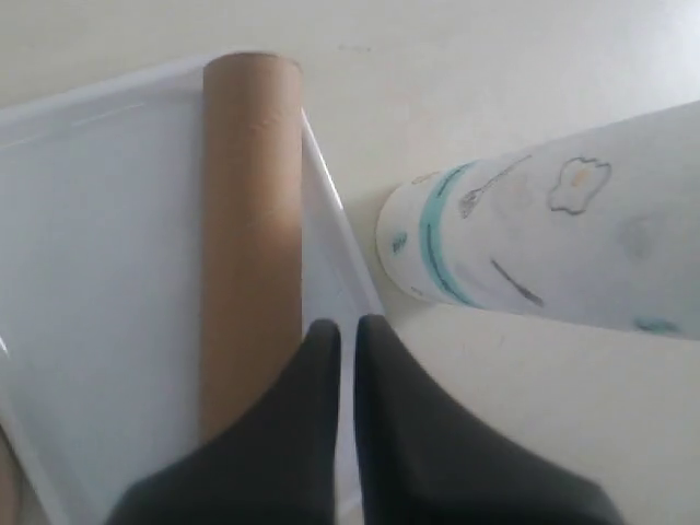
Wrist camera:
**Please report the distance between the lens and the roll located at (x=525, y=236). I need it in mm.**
199

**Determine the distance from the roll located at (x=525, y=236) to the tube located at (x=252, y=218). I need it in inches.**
4.7

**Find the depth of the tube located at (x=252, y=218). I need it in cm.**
24.7

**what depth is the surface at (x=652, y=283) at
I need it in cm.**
15.8

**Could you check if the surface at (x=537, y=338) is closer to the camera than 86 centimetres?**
Yes

